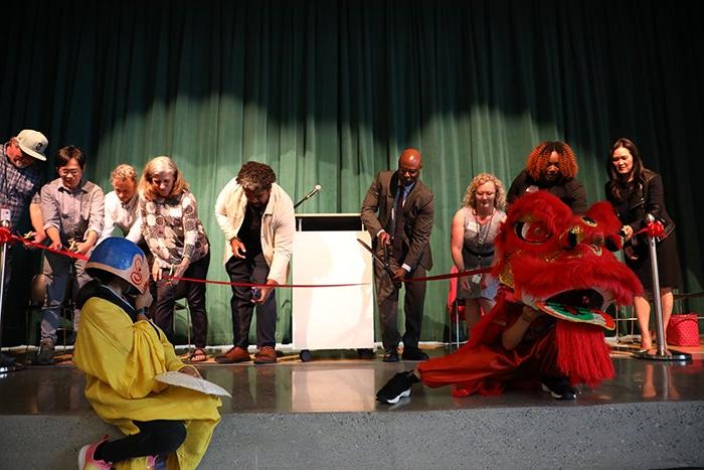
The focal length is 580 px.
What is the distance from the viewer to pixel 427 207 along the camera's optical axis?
13.7 ft

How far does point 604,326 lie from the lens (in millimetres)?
2264

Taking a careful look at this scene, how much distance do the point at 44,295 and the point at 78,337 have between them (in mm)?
2540

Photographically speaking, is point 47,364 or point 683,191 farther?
point 683,191

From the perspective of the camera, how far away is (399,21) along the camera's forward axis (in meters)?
6.29

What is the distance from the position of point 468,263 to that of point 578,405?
201cm

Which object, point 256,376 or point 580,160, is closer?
point 256,376

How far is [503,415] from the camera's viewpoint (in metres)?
2.17

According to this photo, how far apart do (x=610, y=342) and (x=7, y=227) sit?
4909mm

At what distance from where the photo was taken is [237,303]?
163 inches

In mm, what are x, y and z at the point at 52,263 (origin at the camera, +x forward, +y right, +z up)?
(4125, -2112, -199)

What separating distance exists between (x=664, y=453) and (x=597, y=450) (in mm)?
257

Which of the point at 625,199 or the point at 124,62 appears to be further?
the point at 124,62

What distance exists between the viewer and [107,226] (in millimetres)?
4422

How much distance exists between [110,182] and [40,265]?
106cm

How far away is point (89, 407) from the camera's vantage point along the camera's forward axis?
232 cm

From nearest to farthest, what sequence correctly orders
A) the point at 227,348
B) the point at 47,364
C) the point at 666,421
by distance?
the point at 666,421, the point at 47,364, the point at 227,348

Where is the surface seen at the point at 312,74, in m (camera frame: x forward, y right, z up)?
(6.12, -0.42, 1.67)

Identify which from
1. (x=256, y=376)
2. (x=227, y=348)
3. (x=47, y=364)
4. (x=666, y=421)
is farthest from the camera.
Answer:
(x=227, y=348)

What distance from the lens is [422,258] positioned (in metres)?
4.22

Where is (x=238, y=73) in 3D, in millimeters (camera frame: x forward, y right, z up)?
(6133, -1187, 1689)

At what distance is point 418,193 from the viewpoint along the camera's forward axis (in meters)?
4.17

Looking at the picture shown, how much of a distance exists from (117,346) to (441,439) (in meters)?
1.19
